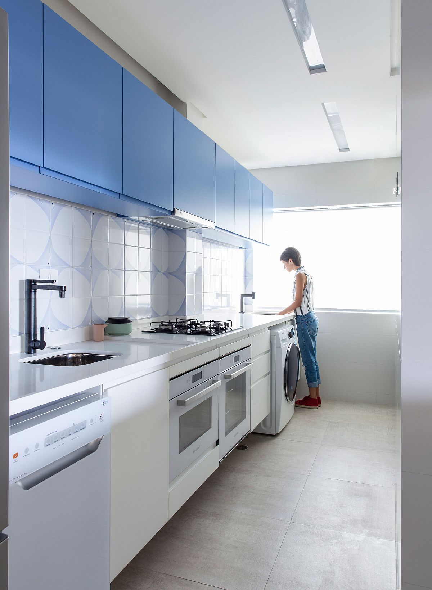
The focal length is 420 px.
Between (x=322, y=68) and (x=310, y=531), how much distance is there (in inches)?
103

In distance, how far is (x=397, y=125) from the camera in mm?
2291

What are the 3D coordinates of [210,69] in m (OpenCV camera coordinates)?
(-0.04, -1.36, 2.54)

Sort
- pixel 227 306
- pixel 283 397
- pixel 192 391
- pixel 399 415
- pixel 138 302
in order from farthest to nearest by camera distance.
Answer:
1. pixel 227 306
2. pixel 283 397
3. pixel 138 302
4. pixel 192 391
5. pixel 399 415

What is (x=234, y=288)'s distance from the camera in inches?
179

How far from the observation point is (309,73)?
2.63 metres

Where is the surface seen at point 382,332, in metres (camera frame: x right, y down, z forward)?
(1.72, 0.39, 4.33)

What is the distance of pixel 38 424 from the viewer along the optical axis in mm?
1098

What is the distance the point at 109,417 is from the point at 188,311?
1.74 meters

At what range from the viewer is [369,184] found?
4402 mm

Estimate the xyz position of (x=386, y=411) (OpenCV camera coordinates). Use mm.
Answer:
(1652, 1130, 4082)

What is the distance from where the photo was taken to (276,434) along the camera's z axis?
11.1 ft

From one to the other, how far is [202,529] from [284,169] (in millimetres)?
3823

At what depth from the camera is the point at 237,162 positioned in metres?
3.54

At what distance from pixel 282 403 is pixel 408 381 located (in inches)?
84.1

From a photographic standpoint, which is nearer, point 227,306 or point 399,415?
point 399,415

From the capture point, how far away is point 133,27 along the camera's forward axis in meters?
2.12

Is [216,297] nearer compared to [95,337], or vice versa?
[95,337]

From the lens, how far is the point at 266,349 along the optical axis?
10.6 ft

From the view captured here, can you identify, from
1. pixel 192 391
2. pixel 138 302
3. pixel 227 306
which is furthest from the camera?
pixel 227 306

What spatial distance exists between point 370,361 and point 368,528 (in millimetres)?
2516

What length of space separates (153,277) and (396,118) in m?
2.05

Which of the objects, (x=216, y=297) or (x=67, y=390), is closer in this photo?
(x=67, y=390)
